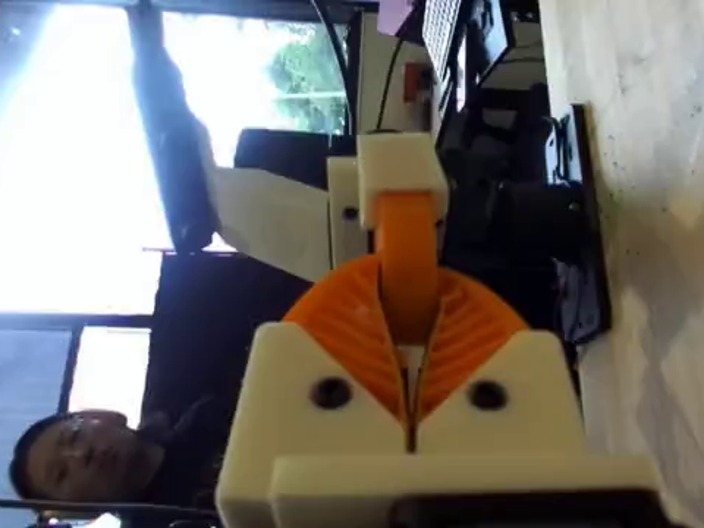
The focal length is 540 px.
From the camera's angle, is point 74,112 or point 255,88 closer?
point 74,112

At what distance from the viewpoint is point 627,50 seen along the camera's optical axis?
368 millimetres

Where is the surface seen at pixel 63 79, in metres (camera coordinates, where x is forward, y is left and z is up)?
(2.760, 1.416, 0.912)

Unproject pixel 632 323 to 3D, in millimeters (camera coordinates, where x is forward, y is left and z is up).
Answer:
(348, -189, -40)

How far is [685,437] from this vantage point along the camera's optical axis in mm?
284

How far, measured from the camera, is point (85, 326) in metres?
2.325

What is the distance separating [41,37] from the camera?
283.2 centimetres

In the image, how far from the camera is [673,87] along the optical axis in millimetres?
306

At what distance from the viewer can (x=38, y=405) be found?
2227mm

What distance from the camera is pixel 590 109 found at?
42.9 cm

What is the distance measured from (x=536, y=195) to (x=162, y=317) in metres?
1.769

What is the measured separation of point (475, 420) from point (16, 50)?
3349 millimetres

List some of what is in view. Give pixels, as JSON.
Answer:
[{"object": "white plastic holder block", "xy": [398, 162]}]

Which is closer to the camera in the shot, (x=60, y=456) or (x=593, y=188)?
(x=593, y=188)

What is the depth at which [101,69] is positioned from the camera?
2.784 meters

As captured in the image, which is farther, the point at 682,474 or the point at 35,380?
the point at 35,380

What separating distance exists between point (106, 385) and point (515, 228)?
2.216 metres

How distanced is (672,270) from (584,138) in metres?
0.168
